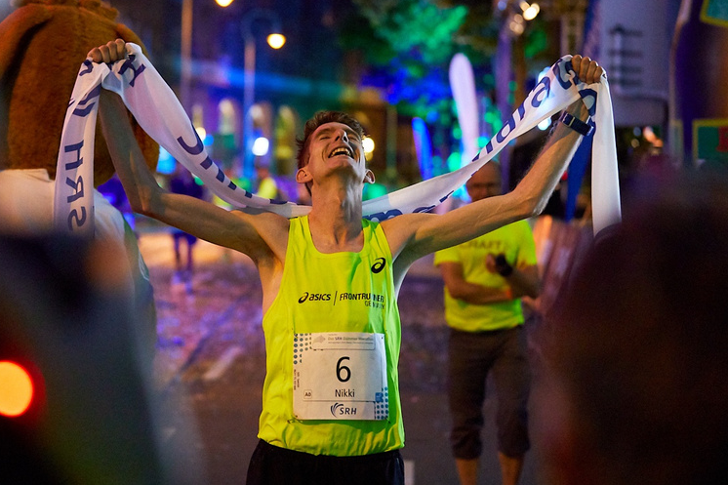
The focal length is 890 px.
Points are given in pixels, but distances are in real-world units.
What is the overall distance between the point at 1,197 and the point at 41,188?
0.61 feet

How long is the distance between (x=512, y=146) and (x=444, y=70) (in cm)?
3084

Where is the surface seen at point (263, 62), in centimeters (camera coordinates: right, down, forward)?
(-694, -1246, 6189)

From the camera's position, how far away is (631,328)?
3.63 feet

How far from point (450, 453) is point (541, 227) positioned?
6295mm

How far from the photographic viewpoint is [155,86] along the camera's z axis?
327cm

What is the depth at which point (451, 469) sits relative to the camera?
6.27m

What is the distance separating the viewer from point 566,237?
1004 centimetres

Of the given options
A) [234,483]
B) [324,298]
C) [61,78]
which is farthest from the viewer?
[234,483]

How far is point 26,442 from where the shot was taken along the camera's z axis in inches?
55.9

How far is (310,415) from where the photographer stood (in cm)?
292

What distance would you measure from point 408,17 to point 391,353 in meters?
40.3

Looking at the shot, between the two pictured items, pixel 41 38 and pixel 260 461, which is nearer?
pixel 260 461

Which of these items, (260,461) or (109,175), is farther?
(109,175)

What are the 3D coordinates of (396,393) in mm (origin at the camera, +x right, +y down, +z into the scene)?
(111, 513, 3043)

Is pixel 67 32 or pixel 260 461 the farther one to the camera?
pixel 67 32

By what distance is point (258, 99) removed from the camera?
2419 inches

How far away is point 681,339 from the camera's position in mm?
1105

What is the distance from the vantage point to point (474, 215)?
3178 mm

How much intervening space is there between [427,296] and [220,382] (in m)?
7.88

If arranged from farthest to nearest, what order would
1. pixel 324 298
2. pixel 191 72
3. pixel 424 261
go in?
pixel 191 72 > pixel 424 261 > pixel 324 298

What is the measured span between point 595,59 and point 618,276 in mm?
10568

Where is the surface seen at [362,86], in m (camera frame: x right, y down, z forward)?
(-0.12, -12.18, 69.67)
